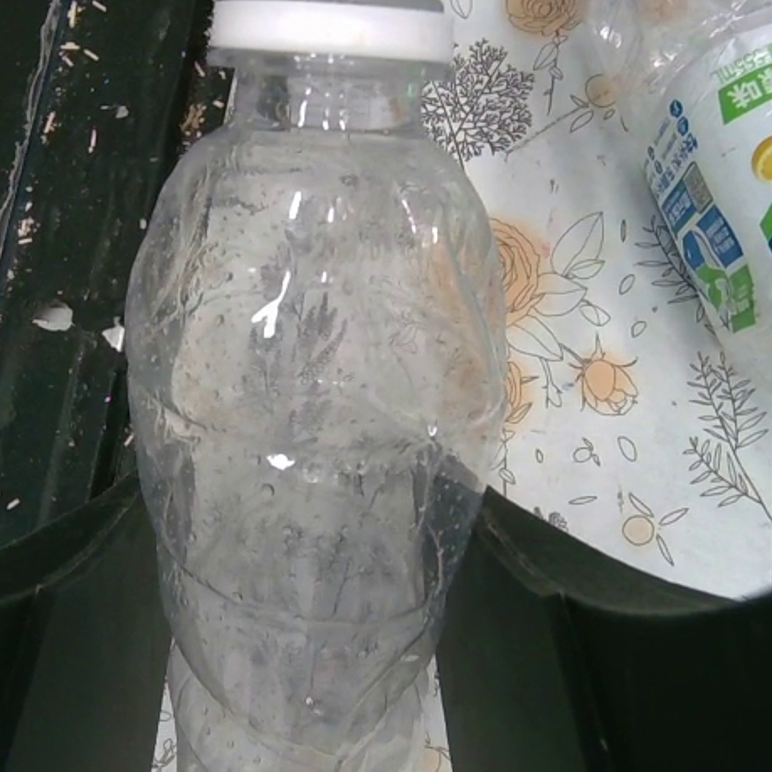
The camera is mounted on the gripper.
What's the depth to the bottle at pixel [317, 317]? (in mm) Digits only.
78
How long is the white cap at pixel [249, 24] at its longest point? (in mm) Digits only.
29
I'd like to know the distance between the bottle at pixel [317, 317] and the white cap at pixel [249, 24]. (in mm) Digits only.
35
